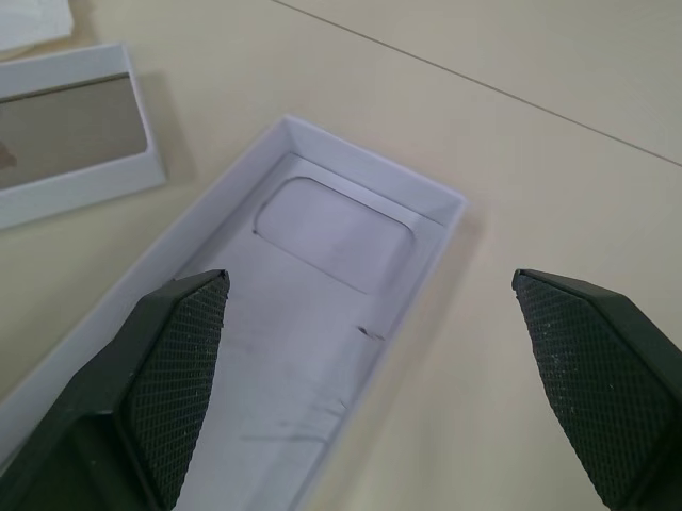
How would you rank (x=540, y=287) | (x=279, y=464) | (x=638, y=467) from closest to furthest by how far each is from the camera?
(x=638, y=467) < (x=540, y=287) < (x=279, y=464)

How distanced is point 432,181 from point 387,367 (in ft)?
0.31

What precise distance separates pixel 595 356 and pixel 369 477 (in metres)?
0.10

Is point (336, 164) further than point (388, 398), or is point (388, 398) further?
point (336, 164)

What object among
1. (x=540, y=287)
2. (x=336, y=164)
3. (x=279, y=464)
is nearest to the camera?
(x=540, y=287)

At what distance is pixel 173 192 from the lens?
0.22 m

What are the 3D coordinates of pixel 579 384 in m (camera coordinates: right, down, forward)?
(0.044, 0.023, 0.075)

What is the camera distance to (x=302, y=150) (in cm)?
23.5

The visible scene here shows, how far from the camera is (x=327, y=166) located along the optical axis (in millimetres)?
228

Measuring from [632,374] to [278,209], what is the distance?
6.83 inches

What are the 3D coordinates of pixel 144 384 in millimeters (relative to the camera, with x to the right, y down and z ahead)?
(-28, 19, 61)

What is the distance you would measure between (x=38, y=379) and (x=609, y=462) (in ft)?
0.60

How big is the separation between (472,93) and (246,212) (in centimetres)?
16.9

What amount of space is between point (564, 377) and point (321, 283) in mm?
124

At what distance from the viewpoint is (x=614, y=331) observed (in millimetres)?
68

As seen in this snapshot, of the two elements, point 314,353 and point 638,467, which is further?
point 314,353

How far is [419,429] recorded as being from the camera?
158 mm

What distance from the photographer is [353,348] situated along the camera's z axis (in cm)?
17.6

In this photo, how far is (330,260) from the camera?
0.20 metres

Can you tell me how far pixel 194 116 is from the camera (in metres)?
0.25

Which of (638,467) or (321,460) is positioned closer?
(638,467)

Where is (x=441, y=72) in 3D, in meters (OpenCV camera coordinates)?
(0.072, -0.124, 0.284)

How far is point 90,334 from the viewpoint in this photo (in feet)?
0.56
